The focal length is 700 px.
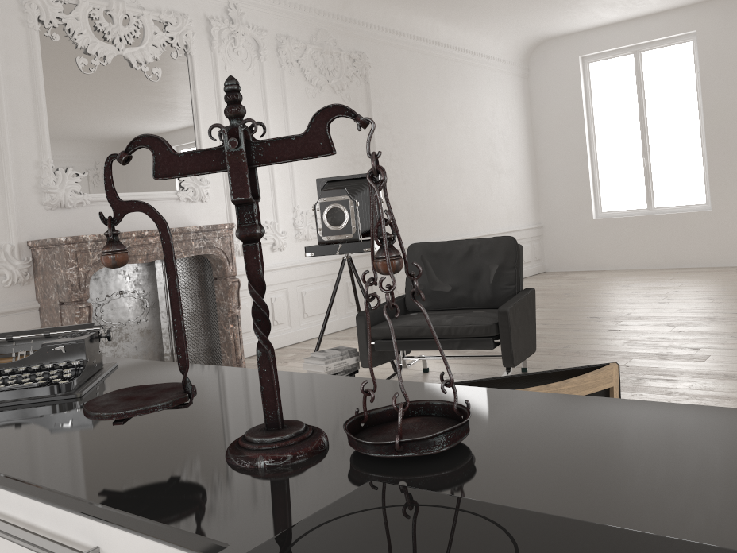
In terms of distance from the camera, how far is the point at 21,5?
4.88 meters

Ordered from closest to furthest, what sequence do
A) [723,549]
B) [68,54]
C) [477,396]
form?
1. [723,549]
2. [477,396]
3. [68,54]

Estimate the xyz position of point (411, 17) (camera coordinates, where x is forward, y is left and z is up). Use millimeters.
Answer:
(8684, -548, 3274)

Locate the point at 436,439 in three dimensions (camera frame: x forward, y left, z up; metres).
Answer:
(0.82, -0.08, -0.19)

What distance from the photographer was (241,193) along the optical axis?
88 centimetres

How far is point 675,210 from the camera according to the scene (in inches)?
419

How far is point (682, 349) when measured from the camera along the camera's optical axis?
522cm

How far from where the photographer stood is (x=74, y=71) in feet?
17.1

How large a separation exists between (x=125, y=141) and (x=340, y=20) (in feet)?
10.6

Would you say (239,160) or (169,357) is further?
(169,357)

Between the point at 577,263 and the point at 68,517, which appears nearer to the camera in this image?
the point at 68,517

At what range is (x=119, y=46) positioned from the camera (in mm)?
5490

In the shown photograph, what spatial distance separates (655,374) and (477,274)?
130cm

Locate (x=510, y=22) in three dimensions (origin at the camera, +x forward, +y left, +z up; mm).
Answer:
(10004, -2062, 3685)

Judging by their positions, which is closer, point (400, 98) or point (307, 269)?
point (307, 269)

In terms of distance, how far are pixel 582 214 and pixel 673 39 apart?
296 centimetres

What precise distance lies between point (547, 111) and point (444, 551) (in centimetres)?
1167

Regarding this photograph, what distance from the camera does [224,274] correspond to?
5759mm

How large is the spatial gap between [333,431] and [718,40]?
10819mm

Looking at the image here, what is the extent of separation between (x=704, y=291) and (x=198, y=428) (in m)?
8.04

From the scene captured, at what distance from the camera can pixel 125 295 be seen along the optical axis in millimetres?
5655

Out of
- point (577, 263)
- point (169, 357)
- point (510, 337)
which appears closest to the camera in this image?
point (510, 337)

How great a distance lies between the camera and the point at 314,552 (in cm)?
61
